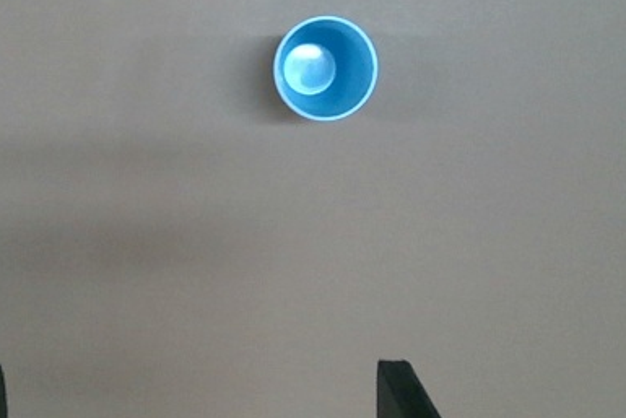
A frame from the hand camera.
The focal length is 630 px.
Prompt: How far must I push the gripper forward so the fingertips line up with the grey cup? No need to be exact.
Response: I can't see the grey cup here.

Prompt: Does the cup at [326, 67] appear on the left or right relative to the tool tip?
Response: From what I can see, right.

